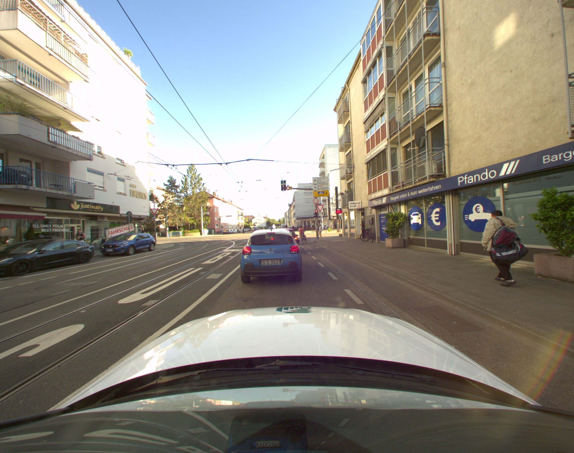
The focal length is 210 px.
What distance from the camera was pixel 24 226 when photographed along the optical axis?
42.4ft

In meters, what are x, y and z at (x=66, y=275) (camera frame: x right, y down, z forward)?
(-8.57, 1.90, 8.20)

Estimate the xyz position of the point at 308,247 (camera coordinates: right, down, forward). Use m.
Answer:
(1.34, 1.66, 16.42)

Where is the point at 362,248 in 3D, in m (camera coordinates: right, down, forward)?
(4.06, 1.29, 12.24)

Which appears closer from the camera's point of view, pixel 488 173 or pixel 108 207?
pixel 488 173

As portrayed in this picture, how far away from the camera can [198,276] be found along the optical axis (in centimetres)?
706

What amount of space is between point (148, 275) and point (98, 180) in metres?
16.1

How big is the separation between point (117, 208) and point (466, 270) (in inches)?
976

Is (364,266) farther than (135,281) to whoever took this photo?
Yes

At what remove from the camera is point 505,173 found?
579 cm

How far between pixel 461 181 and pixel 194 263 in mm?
10806

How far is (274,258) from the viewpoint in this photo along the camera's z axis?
565cm

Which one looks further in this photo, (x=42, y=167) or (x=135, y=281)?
(x=42, y=167)

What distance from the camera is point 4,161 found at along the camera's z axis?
12854 mm

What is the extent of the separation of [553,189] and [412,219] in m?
6.31

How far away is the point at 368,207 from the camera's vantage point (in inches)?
588

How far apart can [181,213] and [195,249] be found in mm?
50158

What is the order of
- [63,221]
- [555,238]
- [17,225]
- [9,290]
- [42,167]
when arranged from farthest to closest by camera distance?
[63,221]
[42,167]
[17,225]
[9,290]
[555,238]

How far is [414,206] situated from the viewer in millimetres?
10782

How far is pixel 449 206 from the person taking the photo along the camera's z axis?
8.24m

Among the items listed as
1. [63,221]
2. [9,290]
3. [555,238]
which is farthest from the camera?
[63,221]

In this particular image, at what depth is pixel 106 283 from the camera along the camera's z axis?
644cm

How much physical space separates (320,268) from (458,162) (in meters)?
6.33
